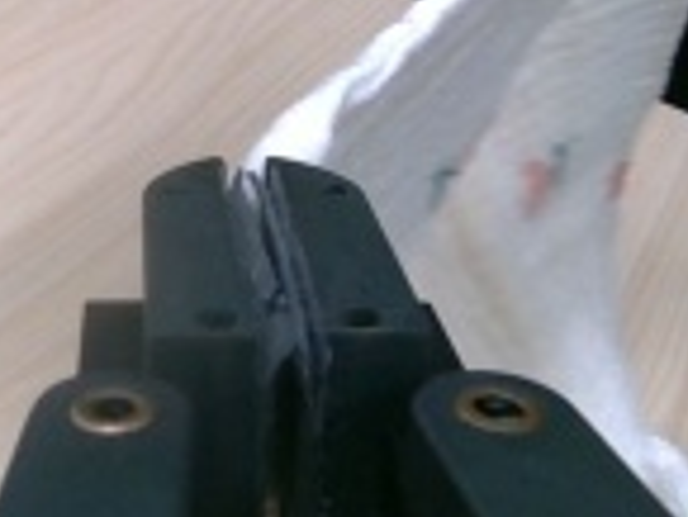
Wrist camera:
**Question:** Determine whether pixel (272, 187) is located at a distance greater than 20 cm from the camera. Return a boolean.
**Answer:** false

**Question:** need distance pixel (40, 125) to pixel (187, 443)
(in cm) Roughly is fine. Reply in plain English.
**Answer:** The distance of pixel (40, 125) from pixel (187, 443) is about 42 cm.

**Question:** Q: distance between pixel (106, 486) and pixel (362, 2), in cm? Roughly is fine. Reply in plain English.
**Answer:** The real-world distance between pixel (106, 486) and pixel (362, 2) is approximately 60 cm.

